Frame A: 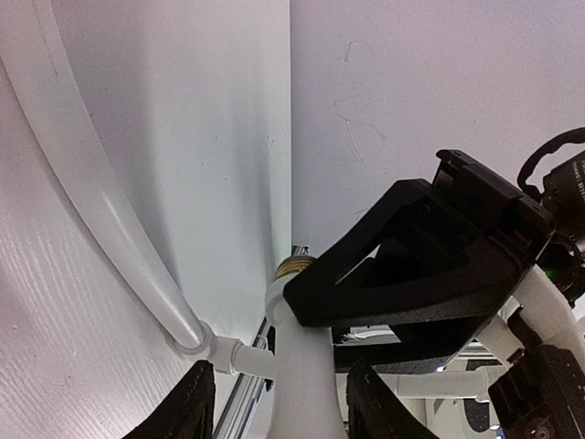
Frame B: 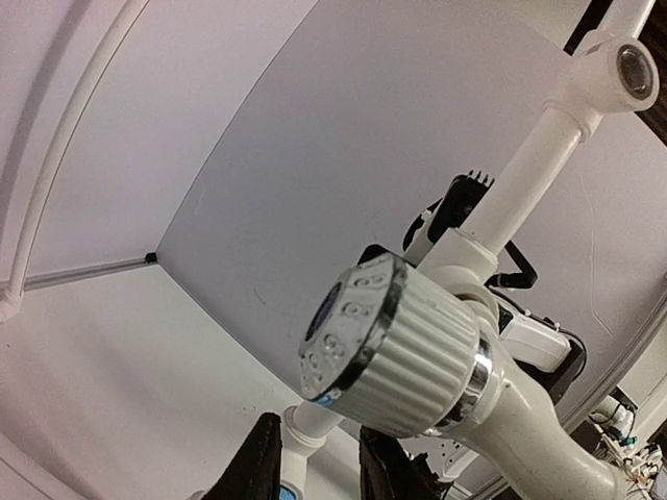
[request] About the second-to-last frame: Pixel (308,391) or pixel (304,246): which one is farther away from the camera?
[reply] Of pixel (308,391) and pixel (304,246), the one sitting further away is pixel (304,246).
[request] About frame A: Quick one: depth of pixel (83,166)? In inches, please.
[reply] The distance from the camera to pixel (83,166) is 4.5 in.
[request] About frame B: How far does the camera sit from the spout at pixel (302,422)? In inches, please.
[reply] Seen from the camera, the spout at pixel (302,422) lies at a depth of 7.7 in.
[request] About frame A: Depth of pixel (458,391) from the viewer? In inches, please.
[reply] The z-distance from the camera to pixel (458,391) is 8.2 in.
